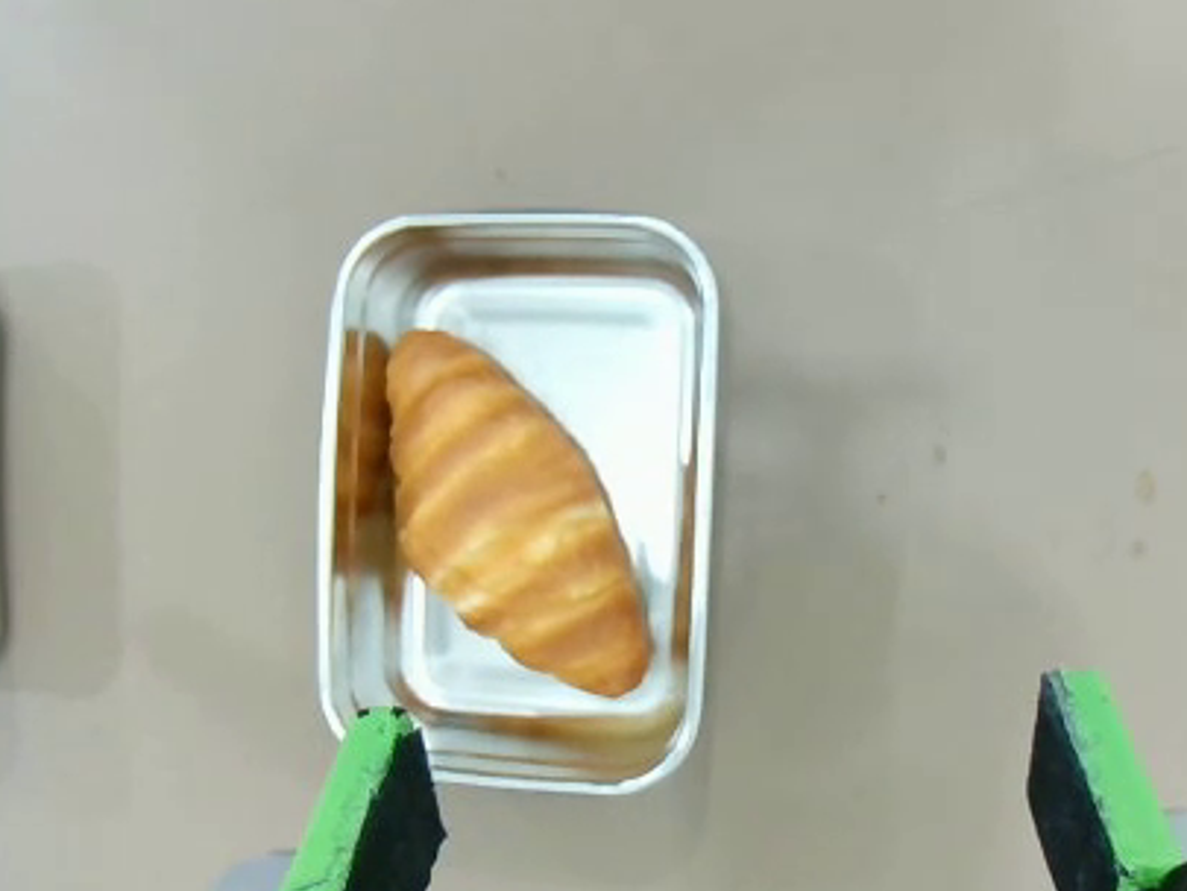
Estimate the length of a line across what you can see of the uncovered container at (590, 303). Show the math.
Physical span ≈ 19.7 cm
Edges: (505, 784), (525, 216)
Apparent span = sqrt((525 - 505)^2 + (784 - 216)^2) = 568 px
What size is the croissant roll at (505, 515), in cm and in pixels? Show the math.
Physical span ≈ 13.0 cm
Edges: (388, 398), (649, 659)
Apparent span = sqrt((649 - 388)^2 + (659 - 398)^2) = 369 px
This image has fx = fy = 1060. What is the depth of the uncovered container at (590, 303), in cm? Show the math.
Depth = focal length * physical span / apparent span = 1060 * 19.7 / 568 = 36.8 cm
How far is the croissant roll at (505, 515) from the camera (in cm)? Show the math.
Depth = focal length * physical span / apparent span = 1060 * 13.0 / 369 = 37.3 cm
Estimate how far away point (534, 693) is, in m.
0.387
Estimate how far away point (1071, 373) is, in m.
0.379
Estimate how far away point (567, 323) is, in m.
0.385
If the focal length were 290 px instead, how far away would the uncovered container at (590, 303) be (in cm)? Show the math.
Depth = focal length * physical span / apparent span = 290 * 19.7 / 568 = 10.1 cm
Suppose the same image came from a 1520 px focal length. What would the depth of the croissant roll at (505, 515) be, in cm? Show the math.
Depth = focal length * physical span / apparent span = 1520 * 13.0 / 369 = 53.6 cm
